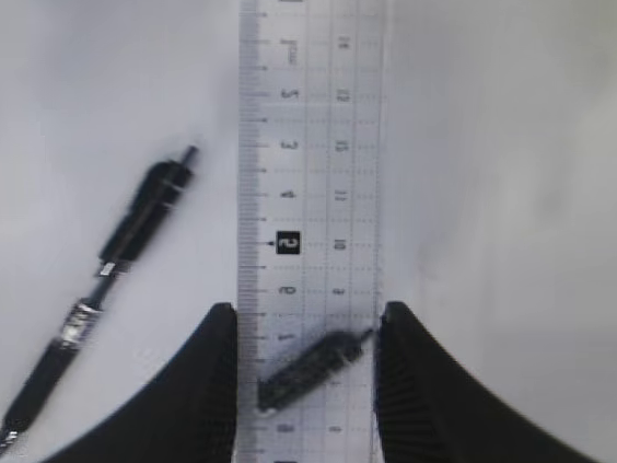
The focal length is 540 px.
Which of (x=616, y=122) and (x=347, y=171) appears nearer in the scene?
(x=347, y=171)

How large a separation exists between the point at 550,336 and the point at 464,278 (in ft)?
0.159

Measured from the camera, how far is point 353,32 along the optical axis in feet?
0.378

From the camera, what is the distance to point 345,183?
0.380 feet

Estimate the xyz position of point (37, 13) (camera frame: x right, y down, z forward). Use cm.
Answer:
(-10.8, -8.7, 21.2)

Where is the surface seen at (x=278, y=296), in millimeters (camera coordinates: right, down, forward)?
(-6, 14, 117)

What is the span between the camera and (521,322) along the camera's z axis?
0.243 metres

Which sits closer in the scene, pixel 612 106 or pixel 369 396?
pixel 369 396

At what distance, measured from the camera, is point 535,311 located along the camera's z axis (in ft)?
0.796

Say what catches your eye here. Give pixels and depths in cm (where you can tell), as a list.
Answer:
- pen (102, 293): 21.7 cm
- clear ruler (309, 182)

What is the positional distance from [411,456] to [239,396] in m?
0.044

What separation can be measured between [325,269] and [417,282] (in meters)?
0.128

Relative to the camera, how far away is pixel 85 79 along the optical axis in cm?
21.5

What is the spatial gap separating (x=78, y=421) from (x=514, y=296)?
0.195 meters

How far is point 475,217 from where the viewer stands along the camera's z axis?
235 millimetres

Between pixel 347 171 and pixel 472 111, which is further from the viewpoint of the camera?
pixel 472 111

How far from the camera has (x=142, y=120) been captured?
21.9cm

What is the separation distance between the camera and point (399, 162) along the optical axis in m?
0.229
